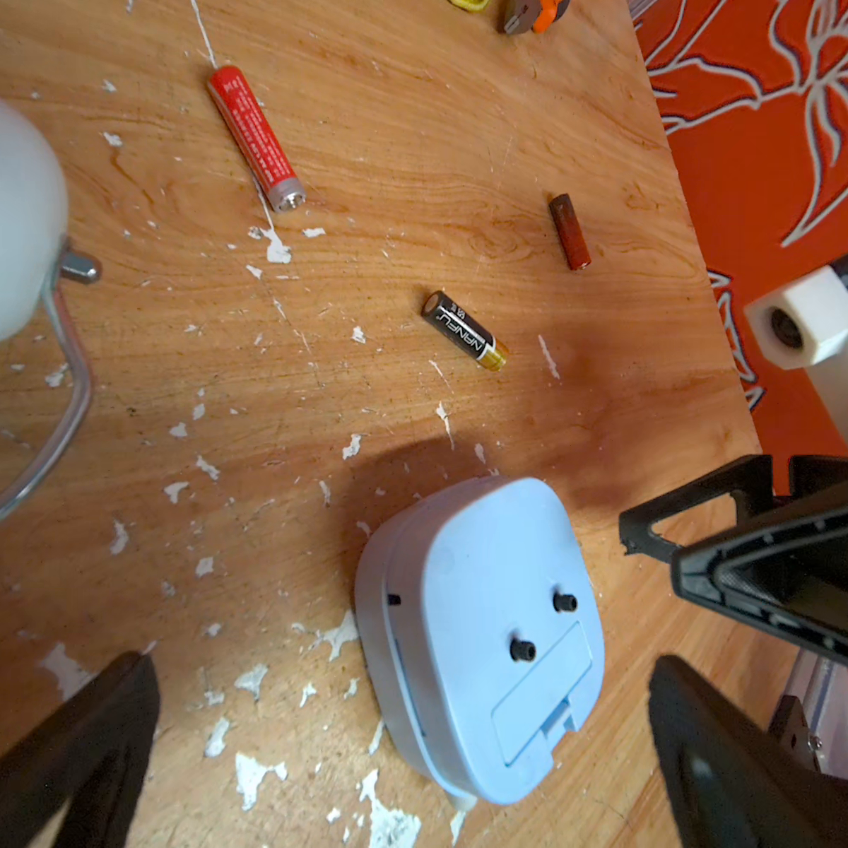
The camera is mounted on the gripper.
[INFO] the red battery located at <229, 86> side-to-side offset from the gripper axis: 7cm to the left.
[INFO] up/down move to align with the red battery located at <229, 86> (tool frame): 11cm up.
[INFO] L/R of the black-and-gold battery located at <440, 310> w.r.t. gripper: Right.
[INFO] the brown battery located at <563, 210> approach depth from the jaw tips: 29cm.
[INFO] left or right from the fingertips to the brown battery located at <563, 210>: Right.
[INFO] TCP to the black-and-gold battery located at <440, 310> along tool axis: 15cm.
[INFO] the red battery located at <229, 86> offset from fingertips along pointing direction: 14cm.
